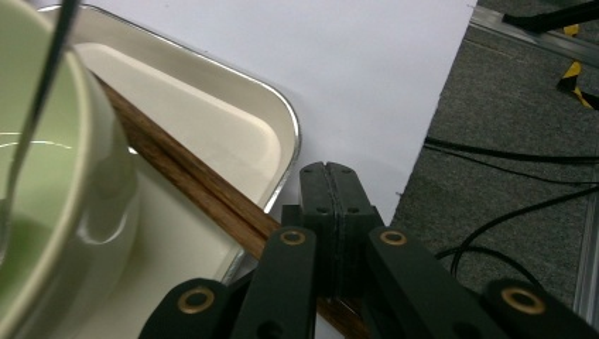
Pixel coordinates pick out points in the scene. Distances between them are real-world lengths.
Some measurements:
The estimated distance from the point at x=204, y=256 to the point at x=584, y=208 is forty inches.
The estimated distance from the point at x=156, y=266 to the point at x=425, y=151 is thirty-two inches.
The estimated distance from the point at x=481, y=270 to the point at x=67, y=171 is thirty-three inches.
The camera is separated from the point at x=481, y=270 by twenty-eight inches.
The distance from the camera to the point at x=156, y=266 is five inches.
Comparing the point at x=383, y=308 with the point at x=584, y=208, the object at greater depth is the point at x=584, y=208.
From where the picture was taken, the point at x=67, y=171 is about five inches away.
